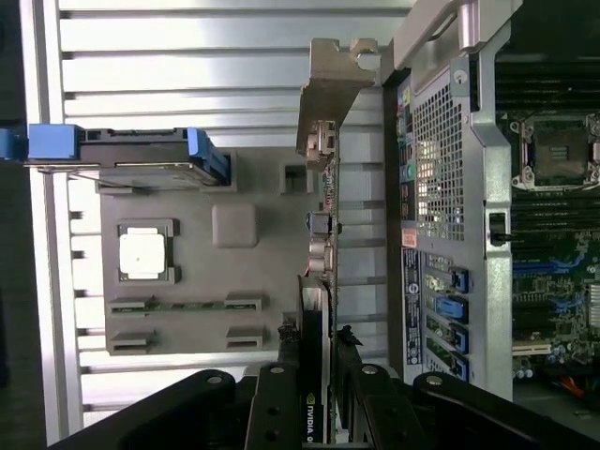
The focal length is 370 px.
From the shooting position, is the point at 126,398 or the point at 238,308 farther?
the point at 126,398

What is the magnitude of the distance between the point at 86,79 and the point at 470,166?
369 millimetres

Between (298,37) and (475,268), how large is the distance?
286 millimetres

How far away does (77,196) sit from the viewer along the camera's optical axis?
0.371 metres

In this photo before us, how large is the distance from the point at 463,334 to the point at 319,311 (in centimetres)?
15.1

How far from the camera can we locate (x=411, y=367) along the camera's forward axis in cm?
37.4

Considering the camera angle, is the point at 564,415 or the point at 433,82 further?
the point at 564,415

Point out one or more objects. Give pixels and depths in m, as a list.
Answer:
- gpu (325, 234): 0.150 m

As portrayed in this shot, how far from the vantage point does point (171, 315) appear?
369mm

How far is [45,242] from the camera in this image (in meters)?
0.371

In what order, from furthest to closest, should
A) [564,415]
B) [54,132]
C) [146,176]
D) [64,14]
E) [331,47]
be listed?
[64,14] > [564,415] > [146,176] > [54,132] > [331,47]

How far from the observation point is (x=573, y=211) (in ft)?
1.229

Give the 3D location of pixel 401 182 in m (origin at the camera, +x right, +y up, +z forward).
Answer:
(0.101, 0.046, 0.363)

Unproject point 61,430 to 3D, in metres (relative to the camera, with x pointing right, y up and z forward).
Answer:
(-0.246, -0.209, 0.378)

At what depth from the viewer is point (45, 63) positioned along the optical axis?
36.6 cm

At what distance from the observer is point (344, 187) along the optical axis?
1.260 feet

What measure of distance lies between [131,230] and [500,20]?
13.35 inches

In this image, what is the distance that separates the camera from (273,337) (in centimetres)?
37.5
